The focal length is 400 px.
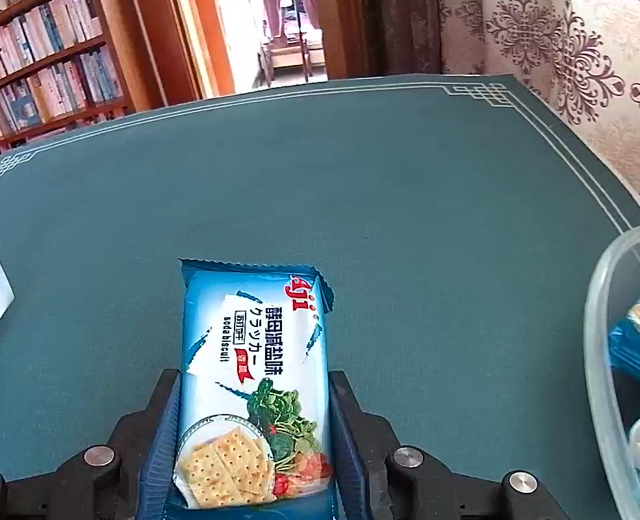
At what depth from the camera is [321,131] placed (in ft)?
1.191

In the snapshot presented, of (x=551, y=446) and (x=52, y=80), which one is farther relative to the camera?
(x=52, y=80)

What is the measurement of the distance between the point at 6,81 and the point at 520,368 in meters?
1.788

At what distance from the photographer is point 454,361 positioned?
181 mm

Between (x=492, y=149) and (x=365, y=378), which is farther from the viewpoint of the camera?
(x=492, y=149)

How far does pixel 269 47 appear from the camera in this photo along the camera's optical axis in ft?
9.591

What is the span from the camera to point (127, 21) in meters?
1.099

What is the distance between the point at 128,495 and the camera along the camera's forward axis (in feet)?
0.202

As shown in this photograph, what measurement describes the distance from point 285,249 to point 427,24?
80.9cm

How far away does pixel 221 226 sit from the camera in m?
0.272

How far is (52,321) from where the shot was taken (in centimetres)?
21.9

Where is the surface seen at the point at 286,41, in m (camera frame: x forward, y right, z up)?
(2.851, -0.202, 1.736)

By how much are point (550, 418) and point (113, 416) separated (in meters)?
0.211

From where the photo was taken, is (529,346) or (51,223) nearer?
(529,346)

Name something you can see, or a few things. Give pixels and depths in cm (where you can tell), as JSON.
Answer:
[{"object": "wooden bookshelf", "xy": [17, 95], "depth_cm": 117.1}, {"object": "clear plastic tub", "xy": [605, 355]}, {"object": "blue soda biscuit pack", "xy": [254, 388], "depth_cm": 10.3}]

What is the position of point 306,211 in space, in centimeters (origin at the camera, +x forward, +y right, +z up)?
(27.4, -0.9, 3.3)

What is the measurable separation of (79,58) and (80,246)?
129.2 centimetres

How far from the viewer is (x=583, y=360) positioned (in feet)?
0.555
